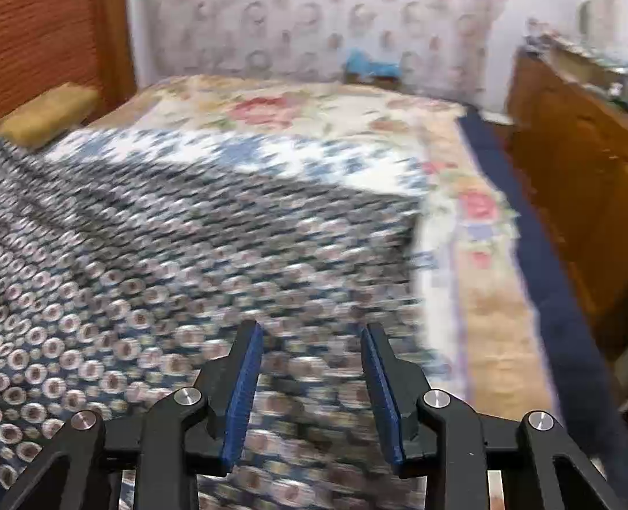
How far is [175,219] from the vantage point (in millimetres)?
292

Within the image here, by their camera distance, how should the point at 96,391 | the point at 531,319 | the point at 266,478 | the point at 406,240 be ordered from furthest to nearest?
1. the point at 531,319
2. the point at 406,240
3. the point at 96,391
4. the point at 266,478

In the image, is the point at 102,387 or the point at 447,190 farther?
the point at 447,190

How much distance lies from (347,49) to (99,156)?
1.846m

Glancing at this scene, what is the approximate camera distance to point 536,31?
141.9 centimetres

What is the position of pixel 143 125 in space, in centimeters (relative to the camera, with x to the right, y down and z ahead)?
(-57.8, -43.3, 104.5)

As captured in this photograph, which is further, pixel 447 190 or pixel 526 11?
pixel 526 11

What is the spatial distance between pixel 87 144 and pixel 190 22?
1929 millimetres

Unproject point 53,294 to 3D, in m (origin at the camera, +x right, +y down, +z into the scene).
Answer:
(-0.202, 0.033, 0.221)

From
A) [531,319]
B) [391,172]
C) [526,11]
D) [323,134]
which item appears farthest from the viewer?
[526,11]

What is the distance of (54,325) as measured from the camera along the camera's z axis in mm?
203

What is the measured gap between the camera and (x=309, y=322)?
216 mm

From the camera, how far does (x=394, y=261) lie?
249mm

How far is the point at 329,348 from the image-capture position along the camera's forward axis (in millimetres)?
203

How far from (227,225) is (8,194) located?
12.07 inches

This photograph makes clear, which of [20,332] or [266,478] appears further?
[20,332]

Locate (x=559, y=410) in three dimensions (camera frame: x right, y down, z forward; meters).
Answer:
(0.377, 0.245, 0.411)

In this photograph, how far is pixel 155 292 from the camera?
234 mm

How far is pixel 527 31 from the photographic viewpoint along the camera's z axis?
59.82 inches

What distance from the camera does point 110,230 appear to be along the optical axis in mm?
278

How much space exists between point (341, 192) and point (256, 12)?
1.992 meters

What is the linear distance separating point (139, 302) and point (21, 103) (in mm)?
1099

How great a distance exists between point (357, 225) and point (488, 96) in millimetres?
2116
